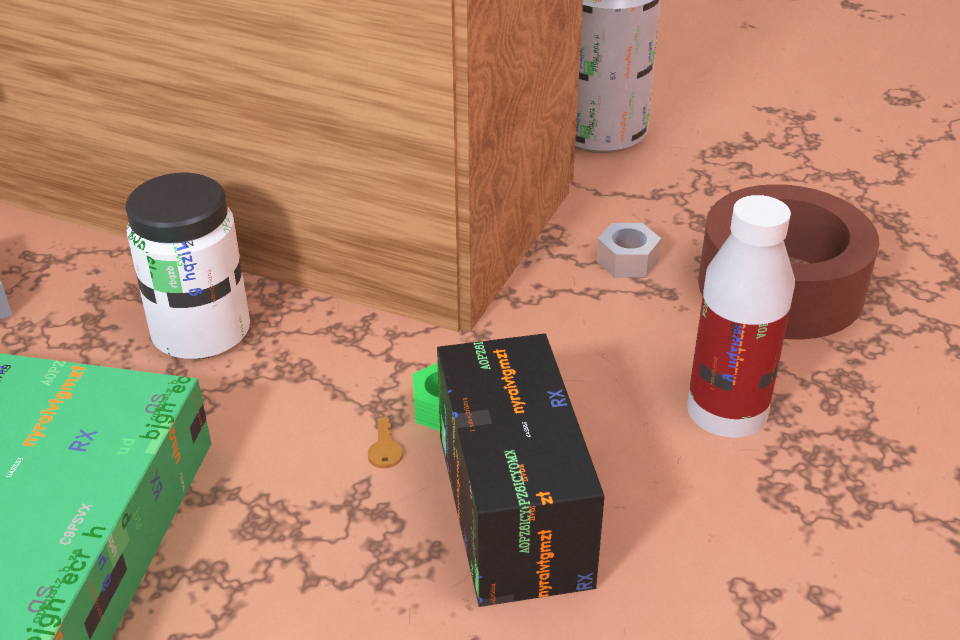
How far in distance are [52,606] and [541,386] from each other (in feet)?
0.87

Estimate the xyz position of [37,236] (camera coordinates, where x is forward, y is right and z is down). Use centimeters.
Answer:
(87.8, -32.6, -6.2)

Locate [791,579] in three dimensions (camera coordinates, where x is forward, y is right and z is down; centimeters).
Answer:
(62.9, 16.5, 13.7)

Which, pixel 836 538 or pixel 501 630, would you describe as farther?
pixel 836 538

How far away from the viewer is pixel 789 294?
655mm

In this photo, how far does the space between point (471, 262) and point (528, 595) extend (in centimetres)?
22.9

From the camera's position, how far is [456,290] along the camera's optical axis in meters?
0.77

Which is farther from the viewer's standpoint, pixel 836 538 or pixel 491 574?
pixel 836 538

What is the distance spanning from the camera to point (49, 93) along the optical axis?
0.82 m

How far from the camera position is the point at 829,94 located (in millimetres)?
1041

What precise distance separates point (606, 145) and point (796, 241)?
0.609ft

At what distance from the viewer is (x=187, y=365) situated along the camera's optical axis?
76.5 cm

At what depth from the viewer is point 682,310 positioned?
0.81 metres

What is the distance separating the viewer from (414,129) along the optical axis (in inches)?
27.77

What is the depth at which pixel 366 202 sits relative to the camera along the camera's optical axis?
0.76 metres

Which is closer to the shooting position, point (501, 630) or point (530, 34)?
point (501, 630)

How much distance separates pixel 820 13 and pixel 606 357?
573 mm
